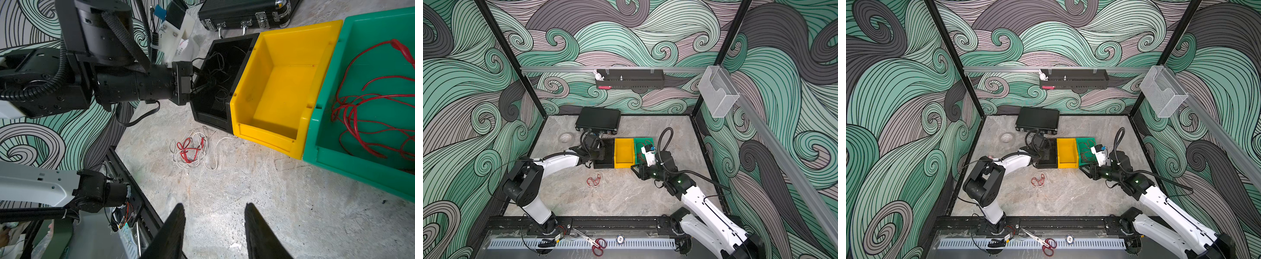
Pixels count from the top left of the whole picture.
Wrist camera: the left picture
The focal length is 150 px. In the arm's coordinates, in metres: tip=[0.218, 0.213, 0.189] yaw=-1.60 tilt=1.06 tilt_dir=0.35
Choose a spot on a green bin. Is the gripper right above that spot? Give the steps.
Green bin: pixel (359, 170)
Spot straight below the gripper: (275, 208)
Gap right in the picture ≈ 0.107 m
Gap up in the picture ≈ 0.034 m
Picture right, in the arm's axes = (cos(yaw), sin(yaw)) = (cos(-1.60), sin(-1.60)) = (-0.029, -1.000)
Picture up, in the arm's axes = (-sin(yaw), cos(yaw)) = (1.000, -0.029)
Move = gap right · picture right + gap up · picture up = 0.107 · (-0.029, -1.000) + 0.034 · (1.000, -0.029) = (0.031, -0.108) m
Goal = tip + move = (0.218, 0.213) + (0.031, -0.108) = (0.249, 0.105) m
Length of the move = √(0.031² + (-0.108)²) = 0.112 m
Lined up (within 0.02 m)? 0.112 ≥ 0.02, so no
